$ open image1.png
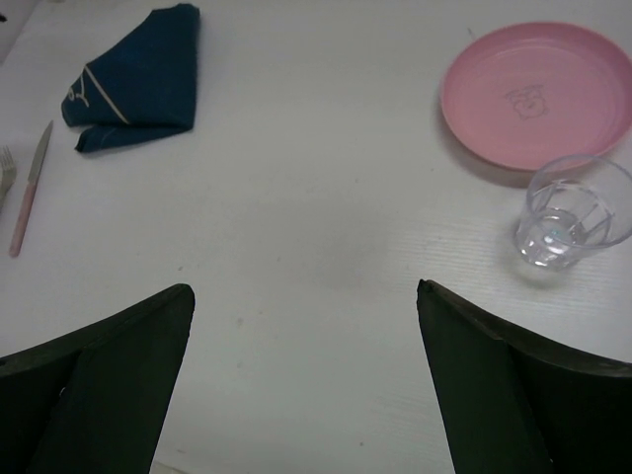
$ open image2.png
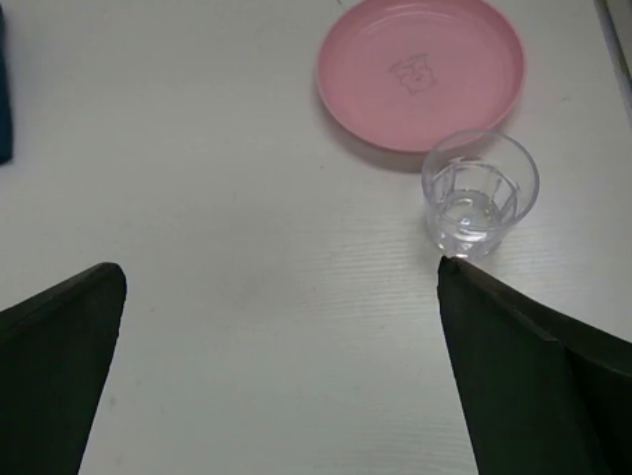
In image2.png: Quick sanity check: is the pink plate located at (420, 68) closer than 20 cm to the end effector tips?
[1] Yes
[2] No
[2] No
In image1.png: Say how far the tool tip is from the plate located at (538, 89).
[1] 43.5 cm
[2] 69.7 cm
[1] 43.5 cm
